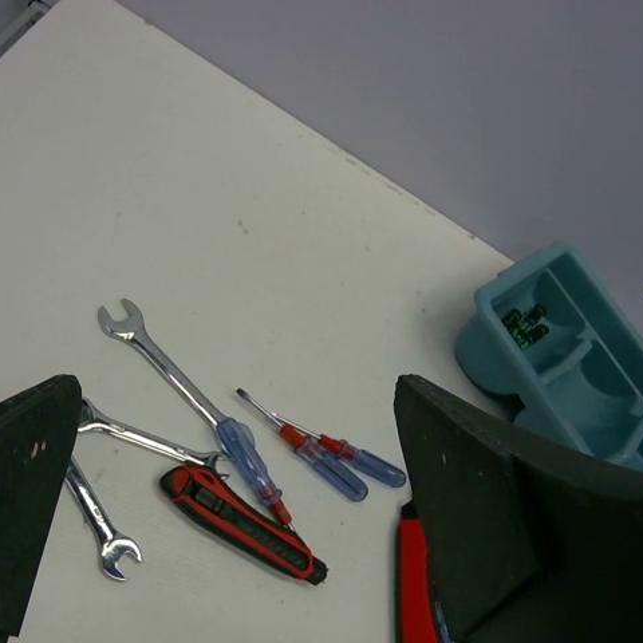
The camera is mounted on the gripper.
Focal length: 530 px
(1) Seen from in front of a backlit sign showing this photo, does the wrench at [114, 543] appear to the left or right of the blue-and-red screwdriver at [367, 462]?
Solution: left
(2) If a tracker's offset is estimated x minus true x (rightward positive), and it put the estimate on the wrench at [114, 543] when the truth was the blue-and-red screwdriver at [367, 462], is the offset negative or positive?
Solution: negative
